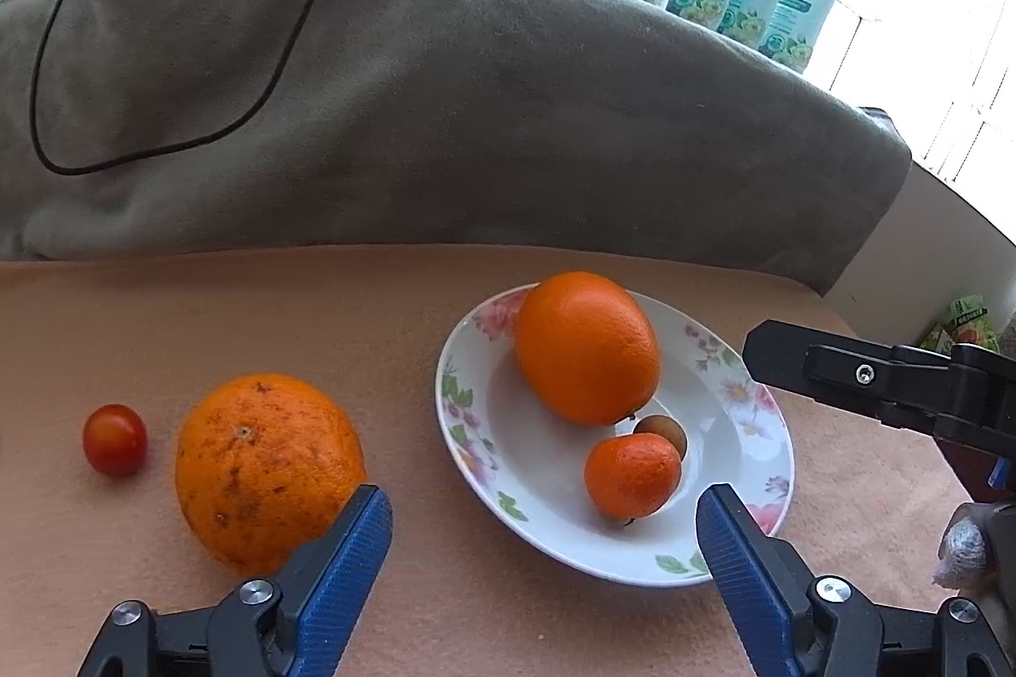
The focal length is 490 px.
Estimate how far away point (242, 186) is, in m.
0.214
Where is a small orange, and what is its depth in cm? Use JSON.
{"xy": [632, 473], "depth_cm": 18.7}
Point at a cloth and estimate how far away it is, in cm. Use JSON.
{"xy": [454, 98], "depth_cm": 22.4}
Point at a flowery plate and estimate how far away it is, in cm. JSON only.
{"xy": [520, 455], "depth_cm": 21.3}
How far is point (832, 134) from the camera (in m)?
0.313
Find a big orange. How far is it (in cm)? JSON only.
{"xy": [271, 466], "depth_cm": 13.2}
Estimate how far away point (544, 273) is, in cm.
31.9
